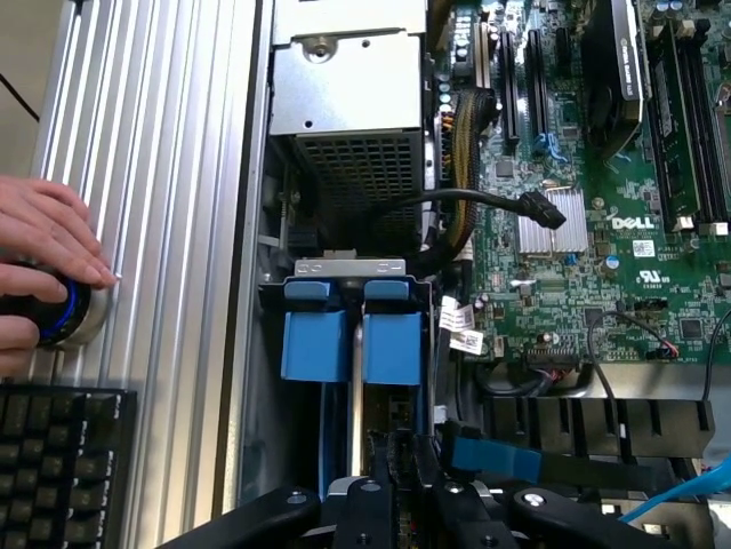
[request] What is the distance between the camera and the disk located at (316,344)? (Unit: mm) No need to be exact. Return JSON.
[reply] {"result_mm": 173}
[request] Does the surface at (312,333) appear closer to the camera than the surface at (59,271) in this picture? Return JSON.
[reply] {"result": true}
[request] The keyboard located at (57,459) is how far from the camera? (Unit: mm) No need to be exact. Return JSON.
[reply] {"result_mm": 303}
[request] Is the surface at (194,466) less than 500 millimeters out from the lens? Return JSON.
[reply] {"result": true}
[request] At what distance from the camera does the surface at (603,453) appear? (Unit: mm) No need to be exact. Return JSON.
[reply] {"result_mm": 209}
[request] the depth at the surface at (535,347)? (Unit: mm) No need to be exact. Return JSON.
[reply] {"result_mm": 295}
